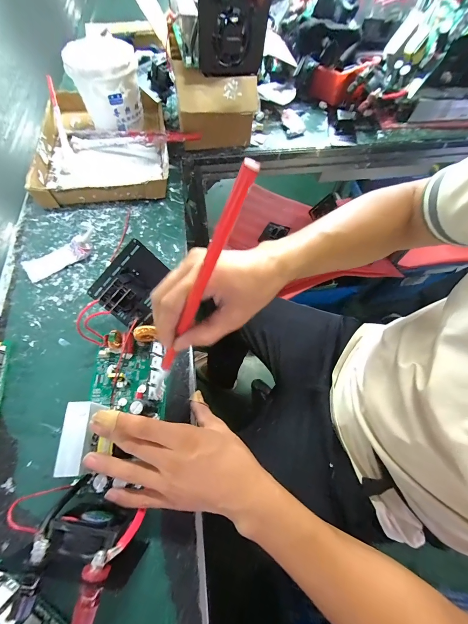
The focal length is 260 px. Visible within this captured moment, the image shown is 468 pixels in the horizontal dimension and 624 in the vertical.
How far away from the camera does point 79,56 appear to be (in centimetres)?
48.9

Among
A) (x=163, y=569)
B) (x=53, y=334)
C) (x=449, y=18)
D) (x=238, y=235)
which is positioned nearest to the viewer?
(x=163, y=569)

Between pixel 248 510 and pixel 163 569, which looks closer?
pixel 248 510

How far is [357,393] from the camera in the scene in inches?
15.30

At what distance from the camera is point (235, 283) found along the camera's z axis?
209mm

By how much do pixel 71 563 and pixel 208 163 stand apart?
2.092ft

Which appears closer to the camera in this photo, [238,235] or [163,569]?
[163,569]

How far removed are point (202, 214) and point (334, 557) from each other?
693 millimetres

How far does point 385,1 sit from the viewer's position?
1.852ft

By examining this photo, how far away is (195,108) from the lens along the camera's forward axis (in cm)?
44.3

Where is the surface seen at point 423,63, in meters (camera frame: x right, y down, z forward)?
(0.368, -0.482, 0.528)

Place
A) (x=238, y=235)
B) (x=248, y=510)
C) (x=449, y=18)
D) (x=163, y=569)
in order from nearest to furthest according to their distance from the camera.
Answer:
(x=248, y=510)
(x=163, y=569)
(x=449, y=18)
(x=238, y=235)

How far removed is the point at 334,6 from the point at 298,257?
2.514ft

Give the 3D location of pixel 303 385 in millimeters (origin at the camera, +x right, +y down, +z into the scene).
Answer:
(129, 137, 484)

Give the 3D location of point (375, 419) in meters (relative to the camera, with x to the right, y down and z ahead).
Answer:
(0.189, 0.144, 0.348)

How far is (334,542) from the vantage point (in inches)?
9.25

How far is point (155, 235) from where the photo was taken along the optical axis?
453mm

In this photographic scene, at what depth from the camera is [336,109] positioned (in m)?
0.594

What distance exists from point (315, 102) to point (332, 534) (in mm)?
829

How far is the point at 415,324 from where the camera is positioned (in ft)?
1.153

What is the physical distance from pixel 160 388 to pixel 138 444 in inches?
3.01

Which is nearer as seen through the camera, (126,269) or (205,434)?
(205,434)

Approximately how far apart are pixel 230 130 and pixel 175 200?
253 millimetres
